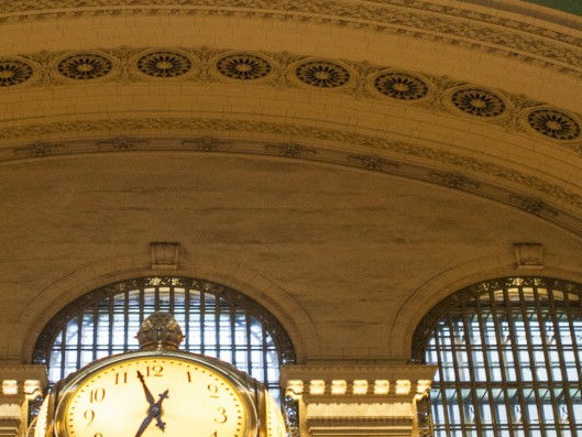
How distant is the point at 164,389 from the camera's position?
2.53 metres

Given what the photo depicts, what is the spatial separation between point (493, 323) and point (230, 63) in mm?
4673

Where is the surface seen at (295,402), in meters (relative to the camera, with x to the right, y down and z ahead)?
(0.05, 2.18, 15.90)

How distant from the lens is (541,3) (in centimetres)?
1499

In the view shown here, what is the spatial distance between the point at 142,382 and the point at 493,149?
1520 cm

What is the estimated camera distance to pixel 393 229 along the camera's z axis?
1747 centimetres

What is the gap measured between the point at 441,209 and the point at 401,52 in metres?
2.65

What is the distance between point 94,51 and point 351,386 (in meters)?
5.11

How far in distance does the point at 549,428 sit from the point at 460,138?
3851mm

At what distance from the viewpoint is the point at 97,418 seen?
2507 millimetres

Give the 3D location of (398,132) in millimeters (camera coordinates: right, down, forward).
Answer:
(1386, -1108, 17529)

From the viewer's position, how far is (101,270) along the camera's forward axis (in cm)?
1677

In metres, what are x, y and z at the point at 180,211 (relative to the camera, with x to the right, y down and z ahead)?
(-1.44, -0.08, 17.40)

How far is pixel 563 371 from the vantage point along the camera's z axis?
16875 millimetres

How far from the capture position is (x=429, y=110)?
17137 millimetres

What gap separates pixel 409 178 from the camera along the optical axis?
1796 cm

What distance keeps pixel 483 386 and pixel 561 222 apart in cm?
271

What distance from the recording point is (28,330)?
16056 millimetres
